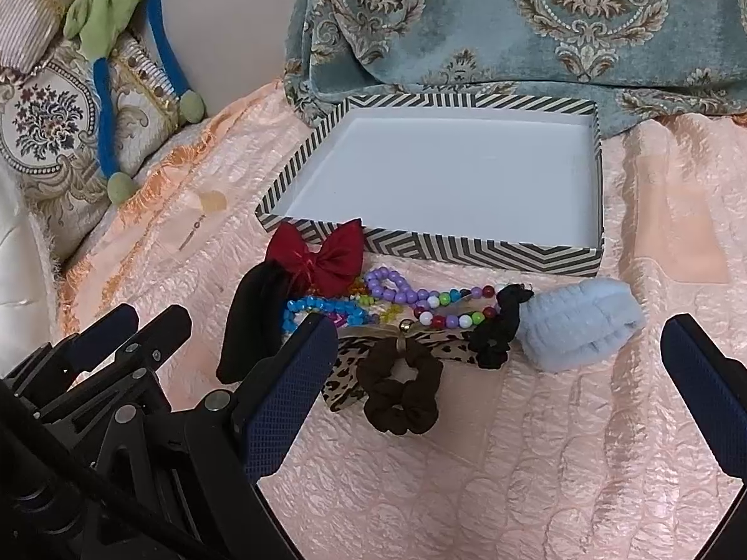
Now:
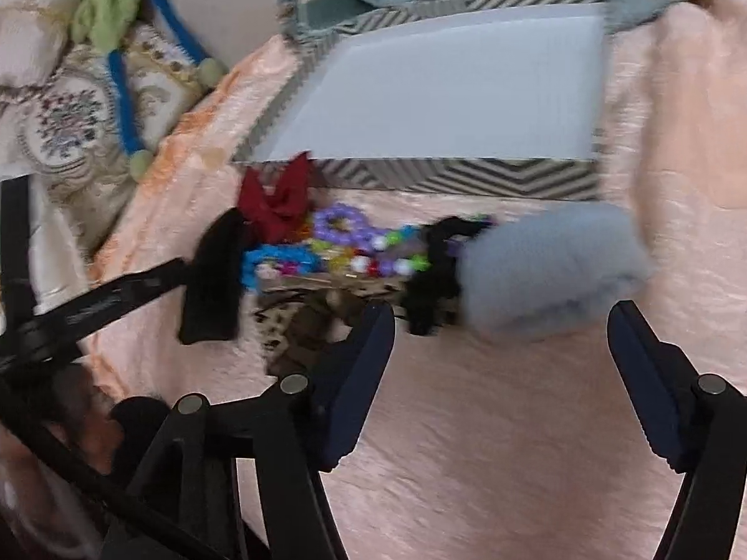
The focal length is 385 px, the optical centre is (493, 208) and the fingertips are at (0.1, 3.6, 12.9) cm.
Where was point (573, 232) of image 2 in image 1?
[600, 297]
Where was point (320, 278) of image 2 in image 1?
[385, 328]
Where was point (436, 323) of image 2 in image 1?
[497, 361]
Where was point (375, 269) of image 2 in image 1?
[440, 322]
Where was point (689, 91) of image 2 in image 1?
[656, 198]
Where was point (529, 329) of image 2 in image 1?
[565, 363]
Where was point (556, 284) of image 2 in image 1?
[589, 331]
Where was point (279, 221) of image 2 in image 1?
[333, 278]
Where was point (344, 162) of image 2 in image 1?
[394, 233]
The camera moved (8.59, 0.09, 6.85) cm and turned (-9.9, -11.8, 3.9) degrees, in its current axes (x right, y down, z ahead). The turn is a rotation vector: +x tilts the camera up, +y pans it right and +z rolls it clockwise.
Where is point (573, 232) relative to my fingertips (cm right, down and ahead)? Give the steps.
In image 1: (600, 297)
Lens distortion: small
Corrected for the turn = (600, 297) rotated by (9.9, 11.8, -3.9) degrees = (692, 223)
Disparity in x = 692 − 573 = 119 px
Pixels from centre = 692 − 493 = 199 px
Depth = (focal length × move right − pixels from centre × move ahead) ÷ disparity = (385 × 8.59 − 199 × 6.85) ÷ 119 = (3307.15 − 1363.15) ÷ 119 = 1944 ÷ 119 = 16.3 cm
Right of the camera = (x − centre x) × depth ÷ focal length = (573 − 493) × 16.3 ÷ 385 = 3.4 cm
Down from the camera = (y − centre y) × depth ÷ focal length = (232 − 208) × 16.3 ÷ 385 = 1.0 cm
From the fingertips = (right, down, depth) − fingertips = (3.4, 1.0, 16.3) − (0.1, 3.6, 12.9) = (3.3, -2.6, 3.4) cm
If I closed now, would that point be between the fingertips? no
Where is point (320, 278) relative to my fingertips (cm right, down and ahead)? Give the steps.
In image 1: (385, 328)
Lens distortion: noticeable, but triangulation still works here
Corrected for the turn = (385, 328) rotated by (9.9, 11.8, -3.9) degrees = (475, 259)
Disparity in x = 475 − 320 = 155 px
Pixels from centre = 475 − 493 = -18 px
Depth = (focal length × move right − pixels from centre × move ahead) ÷ disparity = (385 × 8.59 − (-18) × 6.85) ÷ 155 = (3307.15 − (-123.3)) ÷ 155 = 3430.45 ÷ 155 = 22.1 cm
Right of the camera ≈ -10.9 cm
Down from the camera ≈ 4.4 cm
From the fingertips = (right, down, depth) − fingertips = (-10.9, 4.4, 22.1) − (0.1, 3.6, 12.9) = (-11.0, 0.8, 9.2) cm
If I closed now, would that point be between the fingertips? no
